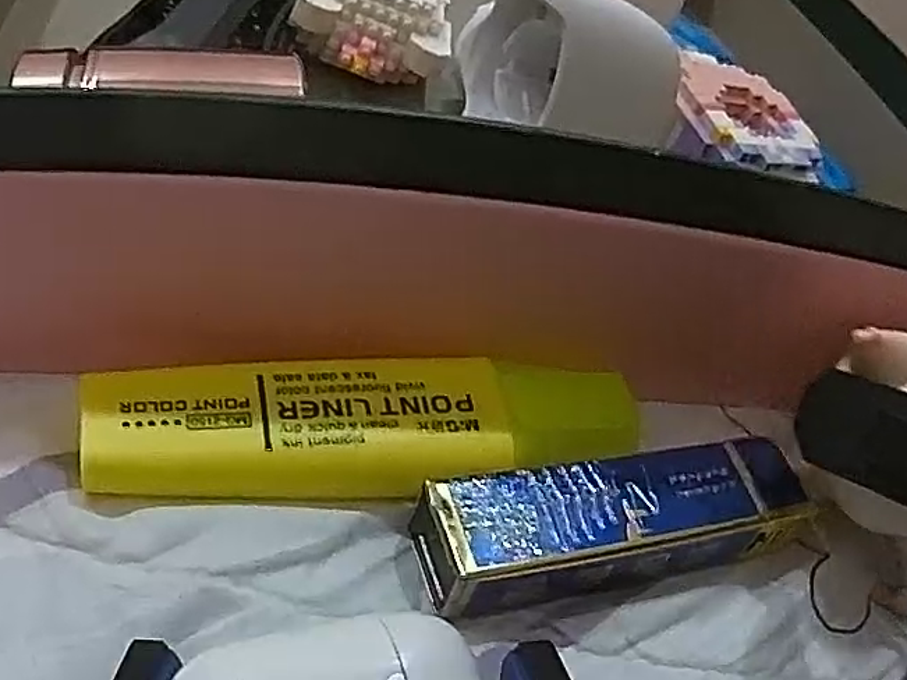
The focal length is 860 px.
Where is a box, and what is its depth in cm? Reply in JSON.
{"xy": [528, 534], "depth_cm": 13.9}
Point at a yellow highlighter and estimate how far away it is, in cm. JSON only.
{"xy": [257, 427], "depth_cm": 14.2}
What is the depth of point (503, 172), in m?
0.129
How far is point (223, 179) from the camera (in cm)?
12.5
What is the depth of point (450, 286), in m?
0.145
